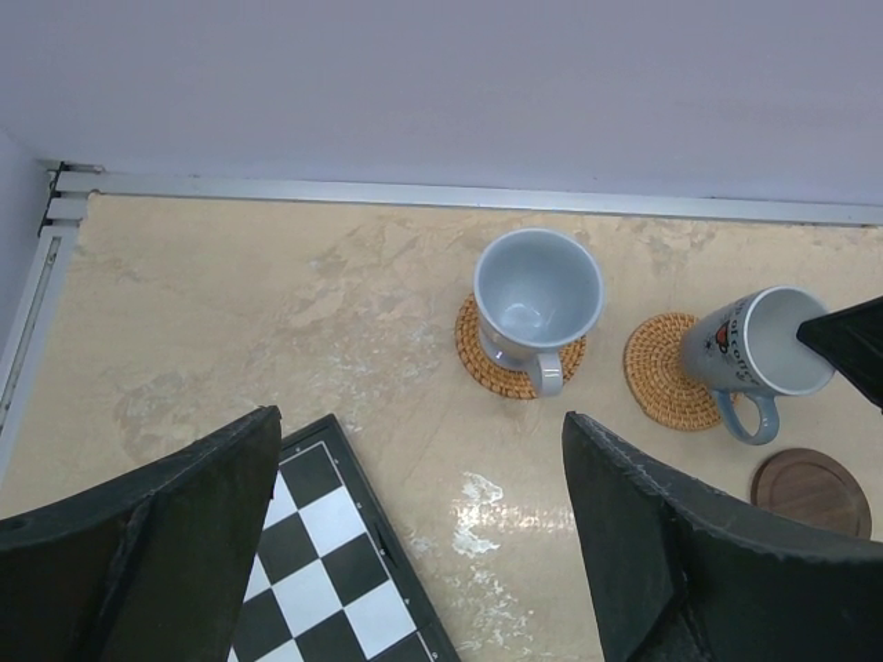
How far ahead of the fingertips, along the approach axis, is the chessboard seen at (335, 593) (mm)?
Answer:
about 29 mm
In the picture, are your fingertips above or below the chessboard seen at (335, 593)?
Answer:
above
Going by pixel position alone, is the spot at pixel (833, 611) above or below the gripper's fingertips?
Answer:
below
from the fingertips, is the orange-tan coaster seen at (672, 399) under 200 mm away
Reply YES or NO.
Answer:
NO
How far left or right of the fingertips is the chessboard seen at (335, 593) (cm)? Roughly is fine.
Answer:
7 cm left
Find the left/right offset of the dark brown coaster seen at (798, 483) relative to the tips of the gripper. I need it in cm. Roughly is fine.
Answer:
28 cm right
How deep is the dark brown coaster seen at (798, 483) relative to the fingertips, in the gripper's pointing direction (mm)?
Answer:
about 106 mm
